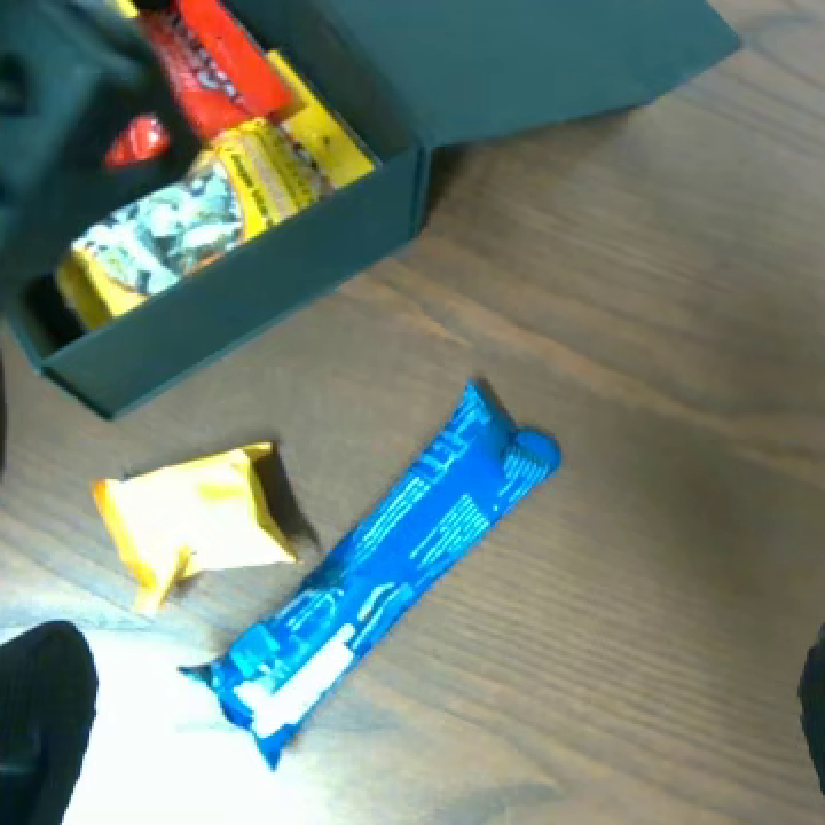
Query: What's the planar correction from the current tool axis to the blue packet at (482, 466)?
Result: right: 0.018 m / down: 0.088 m
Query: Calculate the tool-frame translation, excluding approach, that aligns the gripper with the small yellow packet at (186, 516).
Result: left: 0.110 m / down: 0.105 m
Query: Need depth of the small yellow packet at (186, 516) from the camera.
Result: 0.323 m
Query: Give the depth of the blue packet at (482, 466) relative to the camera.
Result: 0.327 m
